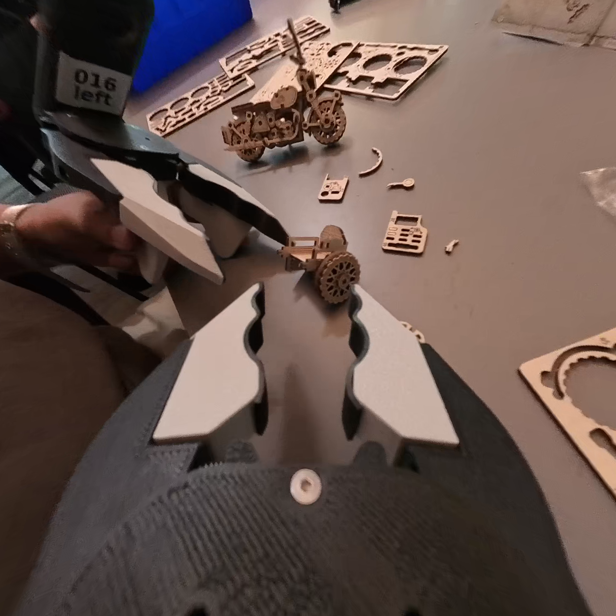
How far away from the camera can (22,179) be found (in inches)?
36.93

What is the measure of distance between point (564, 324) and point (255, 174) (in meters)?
0.281

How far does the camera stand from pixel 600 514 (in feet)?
0.352

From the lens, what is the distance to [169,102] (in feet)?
1.364

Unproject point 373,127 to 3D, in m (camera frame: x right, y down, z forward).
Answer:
(0.065, -0.180, 0.258)

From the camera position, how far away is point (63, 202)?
18.8 cm

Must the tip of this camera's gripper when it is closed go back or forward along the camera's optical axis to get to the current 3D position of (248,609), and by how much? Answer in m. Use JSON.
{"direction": "back", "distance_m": 0.116}

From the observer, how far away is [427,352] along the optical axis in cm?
8.7

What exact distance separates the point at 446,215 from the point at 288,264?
12.2cm

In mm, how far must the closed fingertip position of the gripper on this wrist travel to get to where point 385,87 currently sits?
276

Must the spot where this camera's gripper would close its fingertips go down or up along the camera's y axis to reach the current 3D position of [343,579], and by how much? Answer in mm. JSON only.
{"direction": "down", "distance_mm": 56}

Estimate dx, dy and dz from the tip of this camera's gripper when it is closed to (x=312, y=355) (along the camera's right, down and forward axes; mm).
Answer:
(3, 46, 17)

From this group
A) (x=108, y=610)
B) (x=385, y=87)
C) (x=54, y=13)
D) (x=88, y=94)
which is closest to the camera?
(x=108, y=610)

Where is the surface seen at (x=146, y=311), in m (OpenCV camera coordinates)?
(-0.221, 0.005, 0.354)

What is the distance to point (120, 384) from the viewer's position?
20.8 cm

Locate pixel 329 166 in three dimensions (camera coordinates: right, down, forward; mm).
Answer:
(21, -136, 250)

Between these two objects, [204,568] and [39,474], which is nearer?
[204,568]

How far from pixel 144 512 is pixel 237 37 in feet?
2.242

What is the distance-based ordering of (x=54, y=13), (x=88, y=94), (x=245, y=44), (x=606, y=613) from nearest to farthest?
(x=606, y=613), (x=54, y=13), (x=88, y=94), (x=245, y=44)

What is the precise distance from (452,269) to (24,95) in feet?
3.872

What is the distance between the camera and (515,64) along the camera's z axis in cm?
24.5

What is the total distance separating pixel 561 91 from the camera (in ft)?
0.705

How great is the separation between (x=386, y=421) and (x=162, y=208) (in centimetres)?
14.9

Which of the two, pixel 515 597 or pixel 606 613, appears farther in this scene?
pixel 606 613

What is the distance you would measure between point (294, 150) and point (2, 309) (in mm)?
283

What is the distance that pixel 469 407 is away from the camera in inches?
2.73
